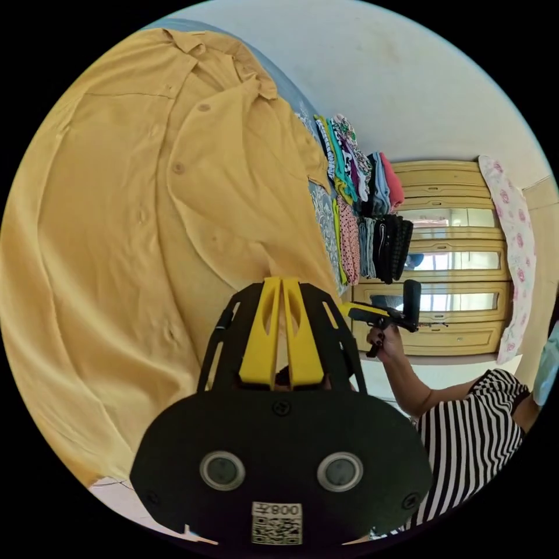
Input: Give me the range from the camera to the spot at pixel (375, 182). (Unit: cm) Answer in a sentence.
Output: The depth is 88.2 centimeters.
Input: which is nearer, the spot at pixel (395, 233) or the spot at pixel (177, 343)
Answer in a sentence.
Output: The spot at pixel (177, 343) is nearer the lens.
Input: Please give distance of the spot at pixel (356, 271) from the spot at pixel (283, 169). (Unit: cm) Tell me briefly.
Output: Somewhere around 57.7 centimeters.
